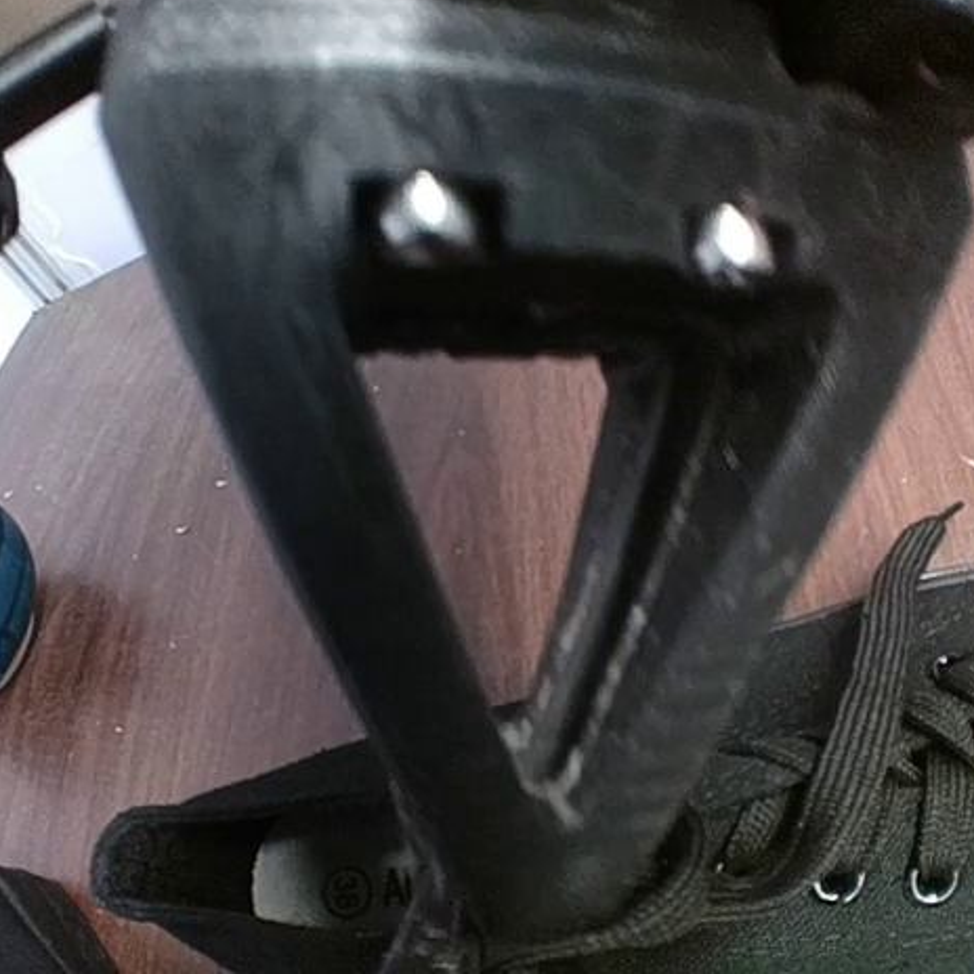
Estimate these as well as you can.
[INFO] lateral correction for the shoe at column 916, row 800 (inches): right 2.8
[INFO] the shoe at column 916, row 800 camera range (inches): 3.8
